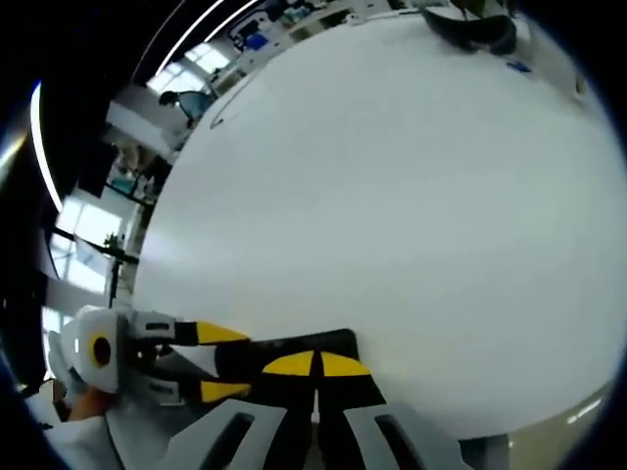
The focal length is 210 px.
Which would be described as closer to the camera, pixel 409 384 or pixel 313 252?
pixel 409 384

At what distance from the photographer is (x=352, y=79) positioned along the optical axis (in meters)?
0.234

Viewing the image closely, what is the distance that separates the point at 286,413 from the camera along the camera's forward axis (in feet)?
0.171

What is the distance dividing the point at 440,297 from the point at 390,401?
76 millimetres

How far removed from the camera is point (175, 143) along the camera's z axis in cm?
211.0

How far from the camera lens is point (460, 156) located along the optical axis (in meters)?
0.125

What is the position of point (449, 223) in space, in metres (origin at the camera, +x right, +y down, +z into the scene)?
(0.093, -0.020, 0.121)

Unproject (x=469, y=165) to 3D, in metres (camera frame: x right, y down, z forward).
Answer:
(0.122, -0.068, 0.120)

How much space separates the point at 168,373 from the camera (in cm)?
13.4

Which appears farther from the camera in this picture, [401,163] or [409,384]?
[401,163]

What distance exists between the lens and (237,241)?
0.238m

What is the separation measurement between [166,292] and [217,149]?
347mm

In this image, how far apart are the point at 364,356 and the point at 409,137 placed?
18.7cm

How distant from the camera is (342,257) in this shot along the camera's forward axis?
0.158 metres

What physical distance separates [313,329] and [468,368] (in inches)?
4.55

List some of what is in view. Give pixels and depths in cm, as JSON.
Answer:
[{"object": "remote", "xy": [284, 349], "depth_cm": 13.9}]

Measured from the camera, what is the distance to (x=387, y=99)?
0.185 meters

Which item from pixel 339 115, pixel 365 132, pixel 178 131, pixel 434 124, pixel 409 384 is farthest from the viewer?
pixel 178 131
